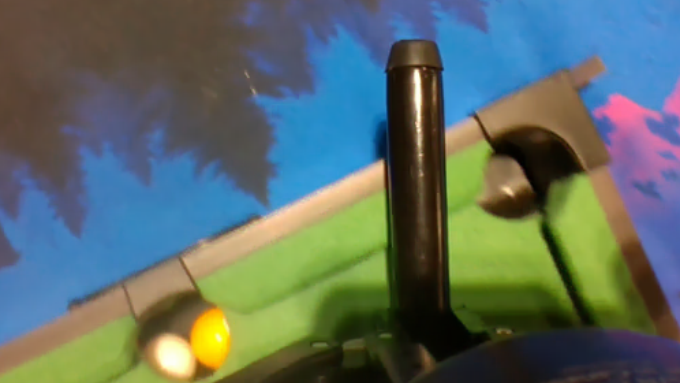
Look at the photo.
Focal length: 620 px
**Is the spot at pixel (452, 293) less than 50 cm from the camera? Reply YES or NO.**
YES

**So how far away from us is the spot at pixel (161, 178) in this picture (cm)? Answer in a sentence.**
The camera sees the spot at pixel (161, 178) at a depth of 29.4 cm.

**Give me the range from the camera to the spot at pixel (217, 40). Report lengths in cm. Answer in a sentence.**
Looking through the camera, the spot at pixel (217, 40) is about 29.6 cm away.

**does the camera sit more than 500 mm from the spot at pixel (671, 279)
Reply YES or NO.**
NO

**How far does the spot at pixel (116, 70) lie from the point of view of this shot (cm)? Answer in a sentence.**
The camera sees the spot at pixel (116, 70) at a depth of 29.2 cm.

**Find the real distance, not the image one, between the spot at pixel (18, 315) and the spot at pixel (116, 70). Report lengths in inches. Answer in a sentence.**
The estimated distance from the spot at pixel (116, 70) to the spot at pixel (18, 315) is 4.9 in.

